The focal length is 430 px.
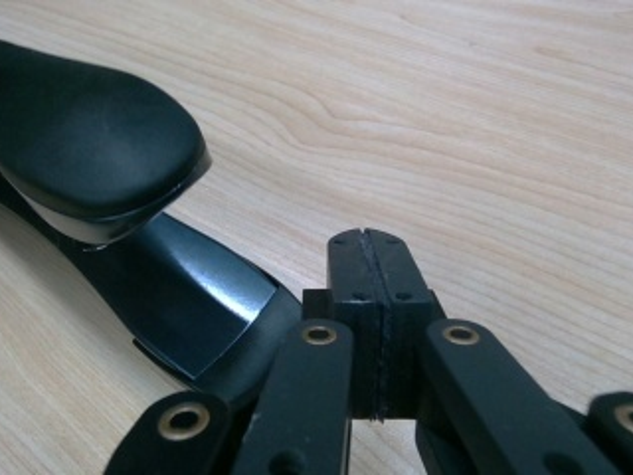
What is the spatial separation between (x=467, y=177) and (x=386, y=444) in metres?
0.121

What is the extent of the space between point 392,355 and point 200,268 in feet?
0.381

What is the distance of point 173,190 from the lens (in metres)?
0.078

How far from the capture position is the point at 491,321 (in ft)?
0.509

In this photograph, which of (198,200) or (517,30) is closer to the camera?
(198,200)

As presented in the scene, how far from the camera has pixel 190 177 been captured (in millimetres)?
79

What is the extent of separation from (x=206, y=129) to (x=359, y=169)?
3.65 inches

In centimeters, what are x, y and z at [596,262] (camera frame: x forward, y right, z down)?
(16.3, 10.9, 1.0)

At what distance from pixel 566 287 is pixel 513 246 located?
2.5cm

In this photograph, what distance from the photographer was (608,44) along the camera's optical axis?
242 mm

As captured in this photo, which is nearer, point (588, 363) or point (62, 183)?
point (62, 183)

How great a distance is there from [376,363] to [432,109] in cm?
19.1

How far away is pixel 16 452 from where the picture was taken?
149 mm

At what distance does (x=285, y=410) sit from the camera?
0.137ft

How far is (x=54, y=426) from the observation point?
153 millimetres

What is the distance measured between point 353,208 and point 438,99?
0.288 ft

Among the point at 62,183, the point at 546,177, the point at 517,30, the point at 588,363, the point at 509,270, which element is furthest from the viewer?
the point at 517,30

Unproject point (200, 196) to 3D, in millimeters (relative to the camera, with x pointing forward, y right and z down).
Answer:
(211, -56, -20)

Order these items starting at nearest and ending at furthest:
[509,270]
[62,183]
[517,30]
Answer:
[62,183], [509,270], [517,30]

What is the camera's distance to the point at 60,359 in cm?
16.9

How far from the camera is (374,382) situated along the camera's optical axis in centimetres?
6.8

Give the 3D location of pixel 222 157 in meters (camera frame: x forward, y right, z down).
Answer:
(0.226, -0.049, -0.042)

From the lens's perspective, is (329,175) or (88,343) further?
(329,175)
